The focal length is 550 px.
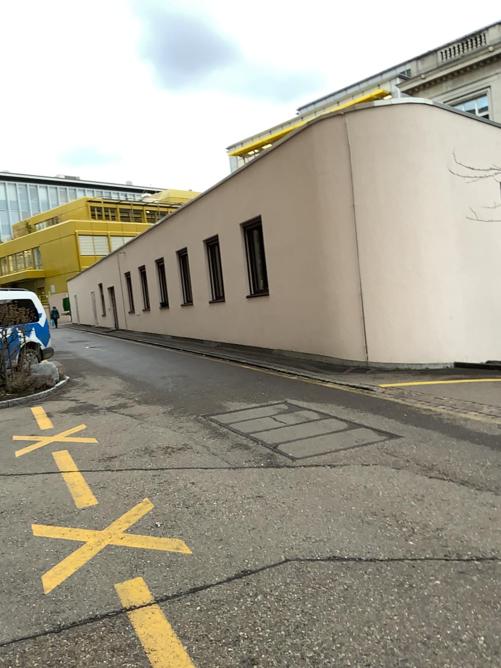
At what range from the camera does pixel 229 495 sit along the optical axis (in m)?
3.93

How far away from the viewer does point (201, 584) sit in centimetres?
275

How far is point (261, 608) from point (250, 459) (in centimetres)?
223

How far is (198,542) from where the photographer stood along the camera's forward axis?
322 cm

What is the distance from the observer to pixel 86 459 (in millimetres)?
4945

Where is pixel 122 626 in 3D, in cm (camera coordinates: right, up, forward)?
(-57, -134, 248)

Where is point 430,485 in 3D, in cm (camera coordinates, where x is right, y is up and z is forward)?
(127, -111, 388)

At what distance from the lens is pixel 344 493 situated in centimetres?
385

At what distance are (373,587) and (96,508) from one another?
2.00 metres

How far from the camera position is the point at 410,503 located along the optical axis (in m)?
3.59

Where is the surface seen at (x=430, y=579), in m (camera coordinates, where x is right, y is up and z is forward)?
(0.88, -1.23, 2.69)

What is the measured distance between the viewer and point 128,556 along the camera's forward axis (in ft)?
9.92

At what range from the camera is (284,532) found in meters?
3.30

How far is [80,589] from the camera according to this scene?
2762 mm
